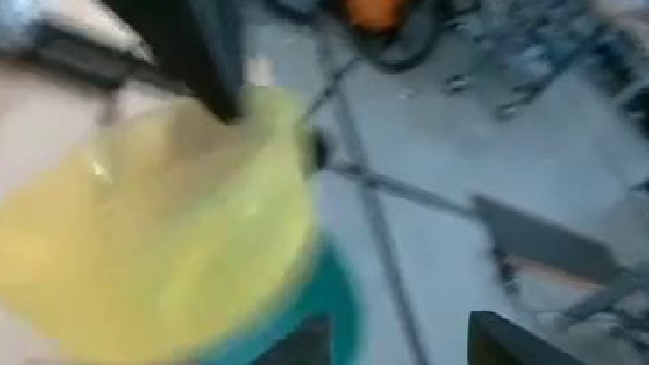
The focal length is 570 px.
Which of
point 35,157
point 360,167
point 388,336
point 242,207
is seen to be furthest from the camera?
point 360,167

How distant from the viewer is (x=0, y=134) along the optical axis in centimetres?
51.1

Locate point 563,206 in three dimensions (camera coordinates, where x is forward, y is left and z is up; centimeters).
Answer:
(360.7, -153.7, -15.4)

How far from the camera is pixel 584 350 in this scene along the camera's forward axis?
2.593 meters

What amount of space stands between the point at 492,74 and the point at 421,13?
1.092 metres

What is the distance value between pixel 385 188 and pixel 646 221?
3043mm

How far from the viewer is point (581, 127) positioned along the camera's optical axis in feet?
16.700

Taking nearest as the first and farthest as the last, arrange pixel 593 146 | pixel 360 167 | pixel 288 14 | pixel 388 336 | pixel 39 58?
pixel 39 58, pixel 388 336, pixel 360 167, pixel 288 14, pixel 593 146

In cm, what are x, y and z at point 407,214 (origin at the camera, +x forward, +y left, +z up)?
(249.2, -36.6, -14.6)

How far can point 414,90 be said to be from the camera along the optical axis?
3.424m

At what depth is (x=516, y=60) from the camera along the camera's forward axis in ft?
12.852

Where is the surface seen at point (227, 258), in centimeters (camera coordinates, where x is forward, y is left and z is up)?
(16.3, 2.8, -2.2)

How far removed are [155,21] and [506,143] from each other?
12.276 feet

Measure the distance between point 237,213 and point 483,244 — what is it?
267.6 cm

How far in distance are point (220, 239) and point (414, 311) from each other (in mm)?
2022

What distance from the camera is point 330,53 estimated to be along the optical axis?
10.076 ft

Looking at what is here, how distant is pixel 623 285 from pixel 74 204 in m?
2.741

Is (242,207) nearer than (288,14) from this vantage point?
Yes

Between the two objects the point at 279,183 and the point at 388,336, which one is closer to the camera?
the point at 279,183

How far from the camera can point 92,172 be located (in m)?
0.206

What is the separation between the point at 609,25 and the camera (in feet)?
11.671

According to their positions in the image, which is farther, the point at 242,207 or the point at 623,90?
the point at 623,90

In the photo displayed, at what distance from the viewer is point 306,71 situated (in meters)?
2.803
